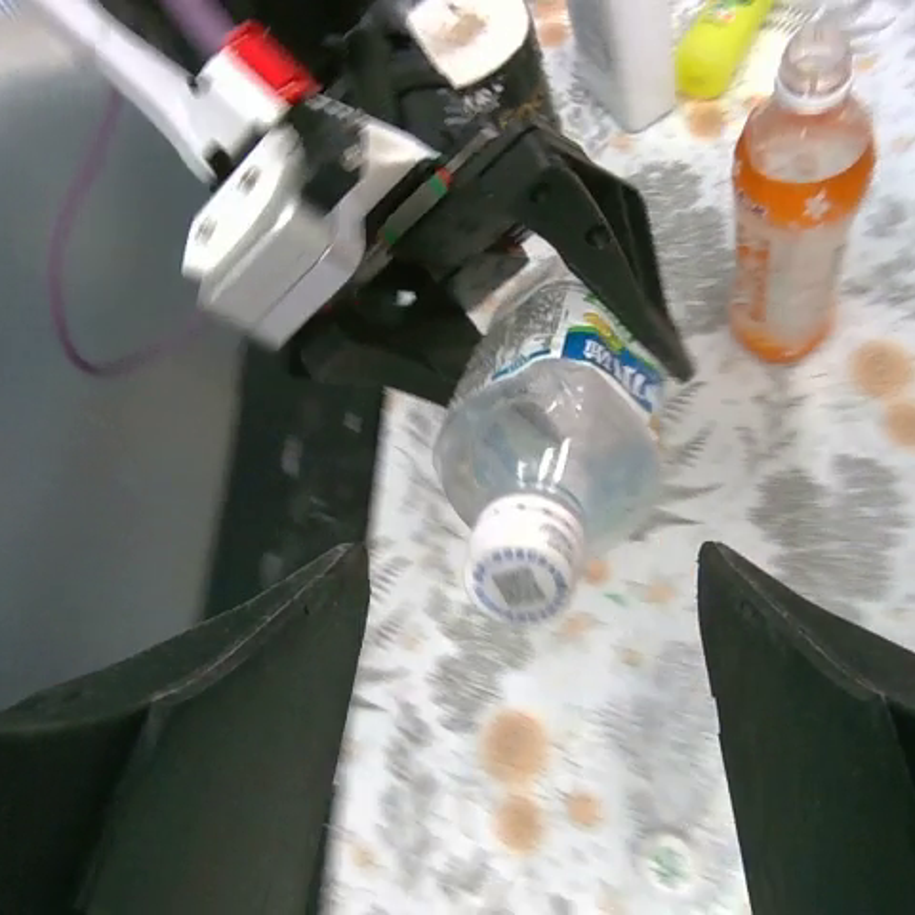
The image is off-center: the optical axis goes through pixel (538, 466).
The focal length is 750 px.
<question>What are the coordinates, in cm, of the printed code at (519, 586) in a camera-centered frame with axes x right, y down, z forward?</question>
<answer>-0.5, 3.0, 18.9</answer>
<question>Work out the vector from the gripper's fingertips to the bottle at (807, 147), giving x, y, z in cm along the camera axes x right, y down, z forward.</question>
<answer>11.7, -15.6, 17.1</answer>
